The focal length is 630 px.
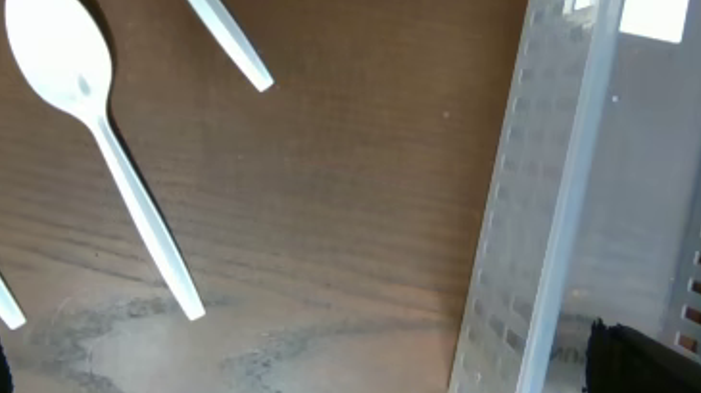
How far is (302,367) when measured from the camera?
0.302 meters

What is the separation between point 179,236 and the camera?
0.923ft

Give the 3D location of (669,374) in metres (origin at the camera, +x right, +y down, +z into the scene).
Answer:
(0.038, 0.021, 0.081)

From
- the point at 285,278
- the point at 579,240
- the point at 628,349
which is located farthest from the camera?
the point at 579,240

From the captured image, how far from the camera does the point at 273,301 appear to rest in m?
0.295

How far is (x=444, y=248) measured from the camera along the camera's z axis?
0.307 metres

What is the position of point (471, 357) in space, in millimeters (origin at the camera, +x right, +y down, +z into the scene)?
(54, 73, 299)

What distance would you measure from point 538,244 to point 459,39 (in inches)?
4.24

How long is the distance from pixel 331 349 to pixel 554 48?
0.168m

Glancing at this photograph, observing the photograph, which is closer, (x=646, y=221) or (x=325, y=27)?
(x=325, y=27)

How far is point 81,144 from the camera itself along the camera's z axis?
0.267 m

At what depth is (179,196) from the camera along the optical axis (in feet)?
0.914

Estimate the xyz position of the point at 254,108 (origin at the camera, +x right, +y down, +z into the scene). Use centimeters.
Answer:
(-4.4, -4.0, 27.9)

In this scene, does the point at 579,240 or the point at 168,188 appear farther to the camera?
the point at 579,240

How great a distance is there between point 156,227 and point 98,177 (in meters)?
0.034

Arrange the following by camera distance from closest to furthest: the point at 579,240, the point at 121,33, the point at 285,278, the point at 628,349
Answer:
1. the point at 628,349
2. the point at 121,33
3. the point at 285,278
4. the point at 579,240

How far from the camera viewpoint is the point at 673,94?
0.317 meters

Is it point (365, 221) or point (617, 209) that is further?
point (617, 209)

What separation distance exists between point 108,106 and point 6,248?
7.8 centimetres

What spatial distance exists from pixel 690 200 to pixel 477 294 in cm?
12.0

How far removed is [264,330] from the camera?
0.296 m

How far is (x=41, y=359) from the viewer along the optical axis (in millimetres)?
277

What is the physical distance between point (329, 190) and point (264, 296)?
0.058 metres
